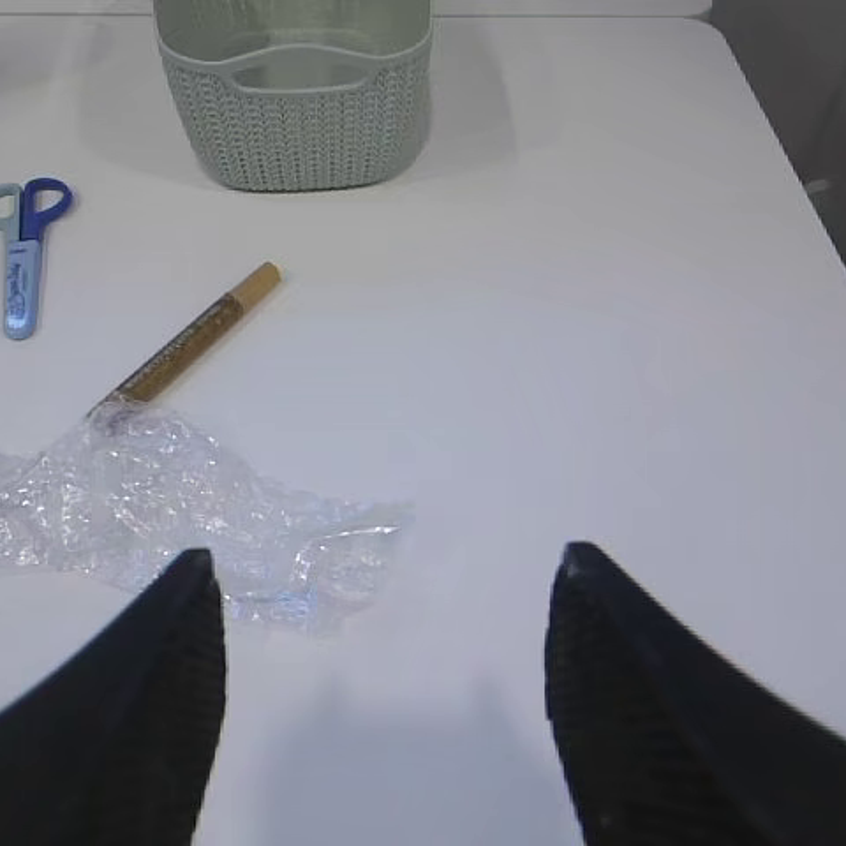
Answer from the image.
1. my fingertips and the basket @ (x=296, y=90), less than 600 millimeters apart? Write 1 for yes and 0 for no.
1
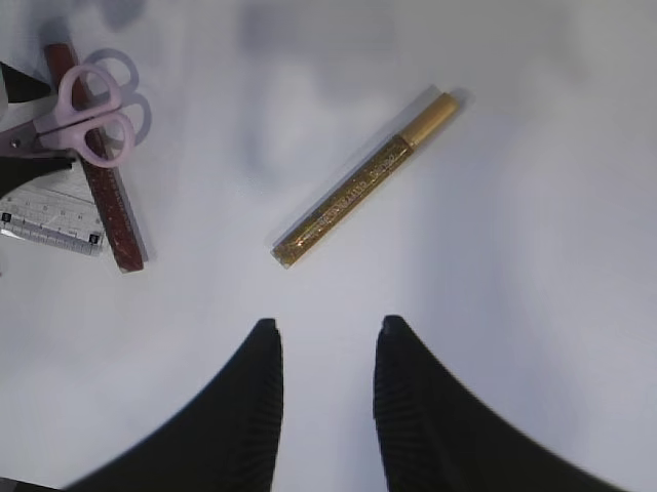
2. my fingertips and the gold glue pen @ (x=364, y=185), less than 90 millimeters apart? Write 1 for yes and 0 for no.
0
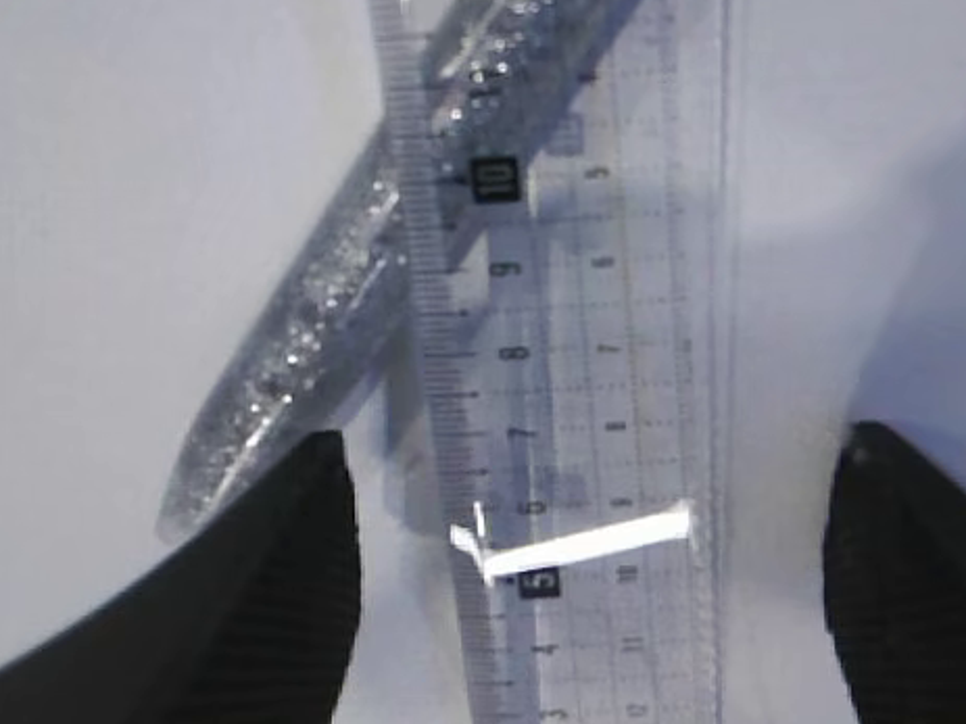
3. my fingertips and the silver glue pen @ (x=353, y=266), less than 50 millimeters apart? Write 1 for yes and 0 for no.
1
